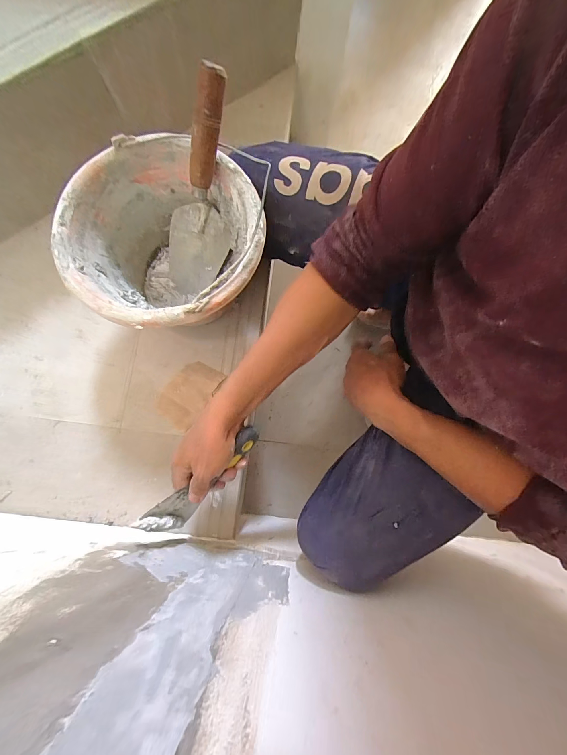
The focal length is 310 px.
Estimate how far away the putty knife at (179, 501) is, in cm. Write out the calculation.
Edges: (145, 531), (258, 433)
Real size parallel to the image plane ≈ 18.5 cm
Size in the image = √((258 - 145)² + (531 - 433)²) = 150 px
Distance = focal length · real size / size in the image = 310 · 18.5 / 150 = 38.2 cm
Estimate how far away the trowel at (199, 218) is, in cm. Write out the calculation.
Edges: (202, 60), (200, 292)
Real size parallel to the image plane ≈ 30.7 cm
Size in the image = √((202 - 200)² + (292 - 60)²) = 232 px
Distance = focal length · real size / size in the image = 310 · 30.7 / 232 = 41.0 cm
